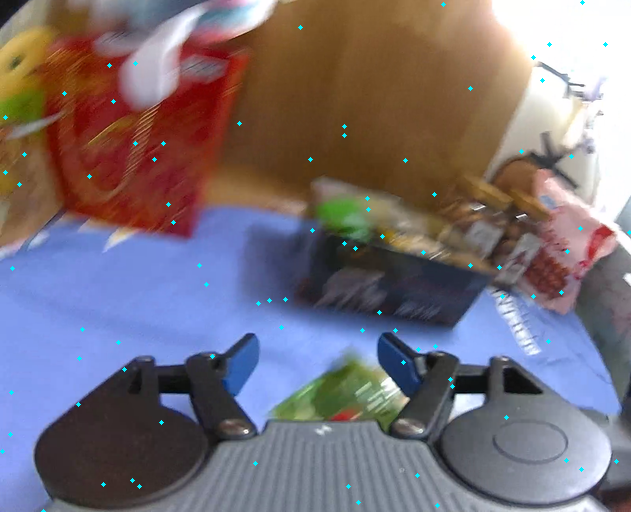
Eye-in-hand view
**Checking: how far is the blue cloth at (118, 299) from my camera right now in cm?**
About 18.8 centimeters.

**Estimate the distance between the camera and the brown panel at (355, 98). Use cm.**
It's roughly 33.1 centimeters from the lens.

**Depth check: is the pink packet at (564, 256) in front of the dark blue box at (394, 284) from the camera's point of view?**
No.

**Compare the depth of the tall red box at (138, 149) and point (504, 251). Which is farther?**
Point (504, 251) is more distant.

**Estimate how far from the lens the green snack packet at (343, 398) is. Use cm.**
It's roughly 19.2 centimeters from the lens.

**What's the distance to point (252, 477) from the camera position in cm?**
Looks like 4.4 centimeters.

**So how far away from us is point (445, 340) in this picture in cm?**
Depth: 29.7 centimeters.

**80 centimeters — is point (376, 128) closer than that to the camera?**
Yes.

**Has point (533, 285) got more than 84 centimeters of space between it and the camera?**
No.

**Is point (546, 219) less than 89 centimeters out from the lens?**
Yes.

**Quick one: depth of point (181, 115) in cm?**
The camera is 20.2 centimeters from point (181, 115).

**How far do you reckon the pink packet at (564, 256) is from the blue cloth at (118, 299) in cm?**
I'd say 65.4 centimeters.

